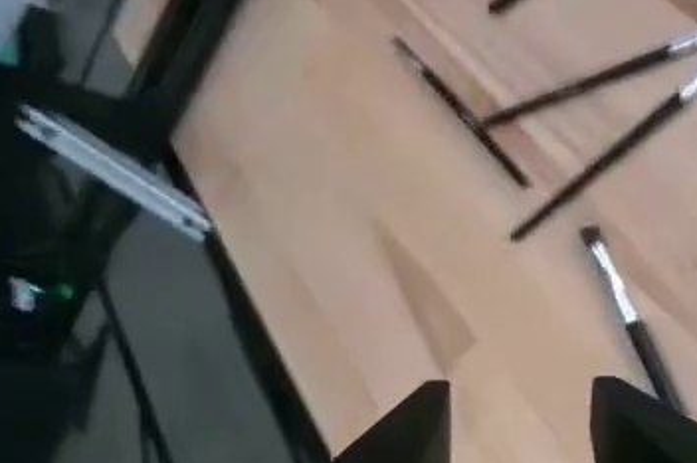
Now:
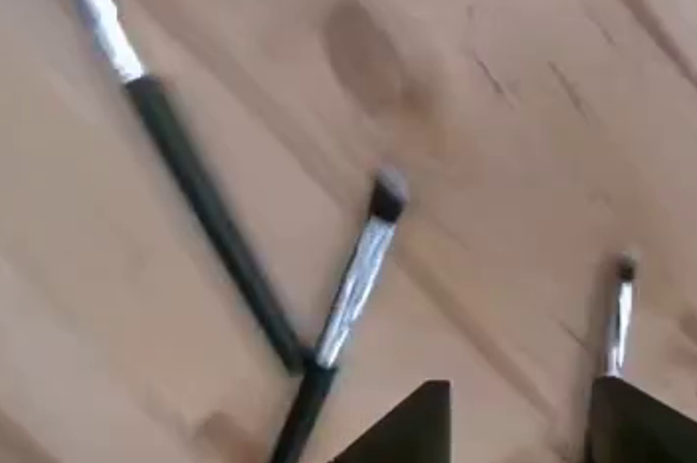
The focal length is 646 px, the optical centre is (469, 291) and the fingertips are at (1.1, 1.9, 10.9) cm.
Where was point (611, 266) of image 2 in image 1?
out of view
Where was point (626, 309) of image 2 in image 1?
out of view
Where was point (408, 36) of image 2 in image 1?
out of view
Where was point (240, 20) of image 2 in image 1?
[692, 289]
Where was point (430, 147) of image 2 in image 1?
out of view
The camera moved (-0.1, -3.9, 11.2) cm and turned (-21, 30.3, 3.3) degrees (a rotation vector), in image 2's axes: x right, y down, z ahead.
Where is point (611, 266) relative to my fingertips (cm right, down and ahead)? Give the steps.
Same point in image 1: out of view, so can't triangulate
Depth by eye ≈ 15.9 cm
Right of the camera = (x - centre x) · depth / focal length = (611 - 469) · 15.9 / 646 = 3.5 cm
Down from the camera = (y - centre y) · depth / focal length = (266 - 291) · 15.9 / 646 = -0.6 cm
Offset = (right, down, depth) - fingertips = (3.5, -0.6, 15.9) - (1.1, 1.9, 10.9) = (2.4, -2.5, 5.0) cm
Between the fingers? no
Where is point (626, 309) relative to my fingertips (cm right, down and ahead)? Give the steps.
Same point in image 1: out of view, so can't triangulate
Depth by eye ≈ 16.2 cm
Right of the camera = (x - centre x) · depth / focal length = (626 - 469) · 16.2 / 646 = 3.9 cm
Down from the camera = (y - centre y) · depth / focal length = (309 - 291) · 16.2 / 646 = 0.5 cm
Offset = (right, down, depth) - fingertips = (3.9, 0.5, 16.2) - (1.1, 1.9, 10.9) = (2.8, -1.4, 5.3) cm
Between the fingers? no
